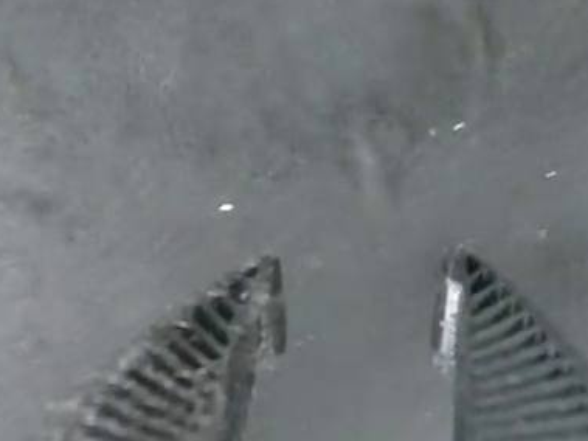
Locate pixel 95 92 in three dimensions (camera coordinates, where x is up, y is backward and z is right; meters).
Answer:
(0.027, -0.150, -0.042)

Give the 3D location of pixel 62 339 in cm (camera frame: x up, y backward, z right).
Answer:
(-2.9, -17.9, -5.7)

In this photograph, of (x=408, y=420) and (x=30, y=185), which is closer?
(x=30, y=185)

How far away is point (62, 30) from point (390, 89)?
2.68 inches

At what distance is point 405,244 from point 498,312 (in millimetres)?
58

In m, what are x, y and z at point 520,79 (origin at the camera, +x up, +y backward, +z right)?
(0.030, -0.146, 0.048)

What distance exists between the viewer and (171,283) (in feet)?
0.558

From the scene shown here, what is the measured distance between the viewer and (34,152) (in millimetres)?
157

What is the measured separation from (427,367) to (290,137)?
0.233ft

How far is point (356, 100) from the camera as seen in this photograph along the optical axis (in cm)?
14.9

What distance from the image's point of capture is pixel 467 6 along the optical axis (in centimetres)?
13.9

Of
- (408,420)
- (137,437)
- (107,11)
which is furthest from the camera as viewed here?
(408,420)

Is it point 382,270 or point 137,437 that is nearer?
point 137,437

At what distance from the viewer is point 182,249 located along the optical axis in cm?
16.6

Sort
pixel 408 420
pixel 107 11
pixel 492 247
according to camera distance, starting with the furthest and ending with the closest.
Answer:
pixel 408 420 > pixel 492 247 > pixel 107 11

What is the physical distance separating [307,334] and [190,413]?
0.268 feet

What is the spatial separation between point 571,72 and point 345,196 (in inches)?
2.18

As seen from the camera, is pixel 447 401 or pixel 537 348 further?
pixel 447 401

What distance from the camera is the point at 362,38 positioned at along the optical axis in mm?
143

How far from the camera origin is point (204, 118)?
0.152 m

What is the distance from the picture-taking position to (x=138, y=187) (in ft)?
0.523

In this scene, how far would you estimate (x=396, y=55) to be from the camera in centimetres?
14.4
